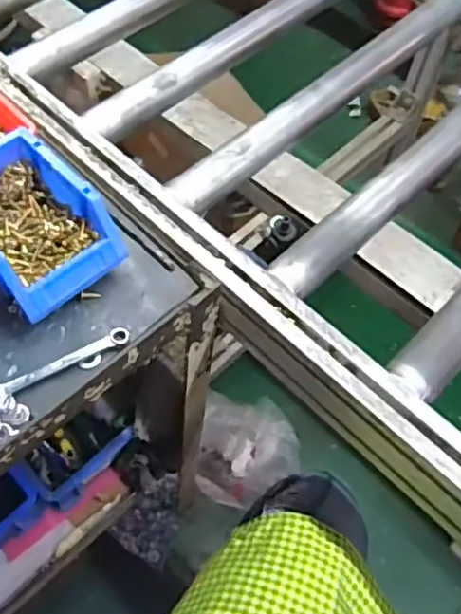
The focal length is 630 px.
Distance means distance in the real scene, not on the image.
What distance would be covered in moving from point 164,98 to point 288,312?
0.34 m

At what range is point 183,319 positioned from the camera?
565mm

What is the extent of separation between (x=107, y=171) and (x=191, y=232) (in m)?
0.12

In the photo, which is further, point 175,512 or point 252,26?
point 175,512

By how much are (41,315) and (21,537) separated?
17.31 inches

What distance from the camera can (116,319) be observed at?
21.73 inches

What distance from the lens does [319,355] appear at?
559 millimetres

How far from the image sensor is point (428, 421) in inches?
21.66

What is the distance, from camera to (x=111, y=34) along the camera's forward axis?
0.83 meters

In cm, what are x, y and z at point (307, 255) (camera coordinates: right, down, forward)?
(7.7, -5.2, 63.6)

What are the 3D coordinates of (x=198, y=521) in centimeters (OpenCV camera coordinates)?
(-5.8, 37.9, 115.1)

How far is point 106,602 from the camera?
1.10 m

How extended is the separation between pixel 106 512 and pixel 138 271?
42.1 cm

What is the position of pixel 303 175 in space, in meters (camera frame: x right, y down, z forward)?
(0.110, -0.201, 0.953)

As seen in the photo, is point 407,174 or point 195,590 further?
point 407,174

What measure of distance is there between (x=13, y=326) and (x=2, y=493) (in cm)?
28.7

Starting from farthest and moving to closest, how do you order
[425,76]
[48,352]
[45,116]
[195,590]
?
[425,76]
[45,116]
[195,590]
[48,352]

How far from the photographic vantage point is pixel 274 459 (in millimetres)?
1147

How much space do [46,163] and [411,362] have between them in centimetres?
38.0

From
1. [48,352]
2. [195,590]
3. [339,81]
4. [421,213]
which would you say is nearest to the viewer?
[48,352]

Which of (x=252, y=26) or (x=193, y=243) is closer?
(x=193, y=243)

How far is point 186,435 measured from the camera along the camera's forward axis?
82.8 centimetres

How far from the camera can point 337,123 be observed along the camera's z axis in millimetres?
1805
